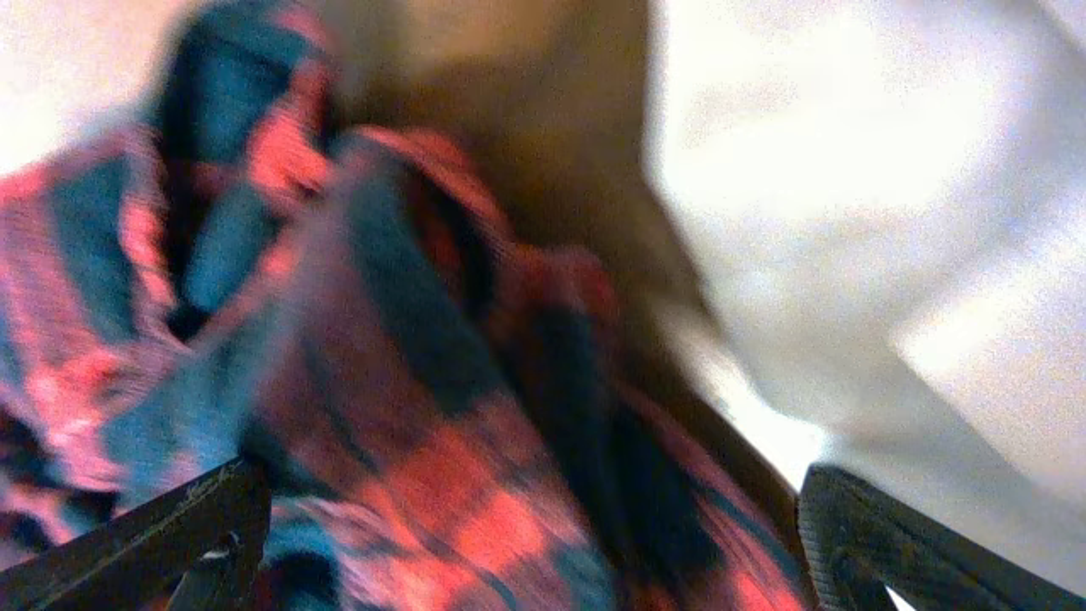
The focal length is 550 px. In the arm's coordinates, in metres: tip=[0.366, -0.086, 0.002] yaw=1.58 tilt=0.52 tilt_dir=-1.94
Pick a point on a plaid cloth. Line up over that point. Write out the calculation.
Plaid cloth: at (280, 304)
Spot straight below the gripper: (536, 505)
Offset right in the picture ≈ -0.040 m
Offset up in the picture ≈ 0.034 m
Picture right, in the arm's axes = (cos(yaw), sin(yaw)) = (cos(1.58), sin(1.58)) = (-0.009, 1.000)
Picture up, in the arm's axes = (-sin(yaw), cos(yaw)) = (-1.000, -0.009)
Move = offset right * picture right + offset up * picture up = -0.040 * (-0.009, 1.000) + 0.034 * (-1.000, -0.009) = (-0.034, -0.040) m
Target = tip + move = (0.366, -0.086) + (-0.034, -0.040) = (0.332, -0.126) m
Distance to move = sqrt((-0.034)^2 + (-0.040)^2) = 0.052 m
Lined up before the move (within 0.02 m)? 0.052 >= 0.02, so no
